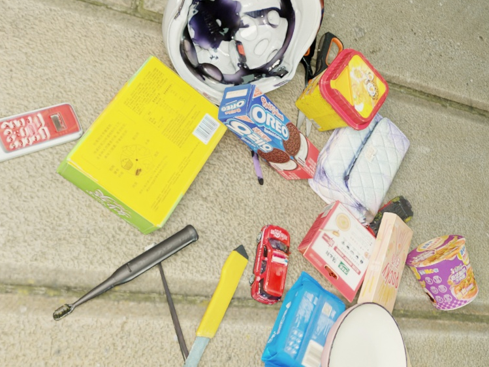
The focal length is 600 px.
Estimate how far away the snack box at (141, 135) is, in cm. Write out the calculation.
Opposite edges: (194, 89), (103, 205)
True size across the view ≈ 21.1 cm
Apparent size = √((194 − 103)² + (205 − 89)²) = 147 px
Distance = focal length × true size / apparent size = 600 × 21.1 / 147 = 86.1 cm
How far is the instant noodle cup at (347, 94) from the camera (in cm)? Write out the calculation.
Opposite edges: (318, 129), (377, 71)
True size across the view ≈ 14.3 cm
Apparent size = √((377 − 318)² + (129 − 71)²) = 83 px
Distance = focal length × true size / apparent size = 600 × 14.3 / 83 = 103.4 cm
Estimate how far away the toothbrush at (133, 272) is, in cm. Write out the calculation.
Opposite edges: (53, 317), (196, 230)
True size across the view ≈ 22.3 cm
Apparent size = √((196 − 53)² + (317 − 230)²) = 167 px
Distance = focal length × true size / apparent size = 600 × 22.3 / 167 = 80.1 cm
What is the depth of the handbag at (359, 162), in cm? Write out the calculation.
Opposite edges: (381, 116), (340, 202)
True size across the view ≈ 16.8 cm
Apparent size = √((381 − 340)² + (202 − 116)²) = 95 px
Distance = focal length × true size / apparent size = 600 × 16.8 / 95 = 106.1 cm
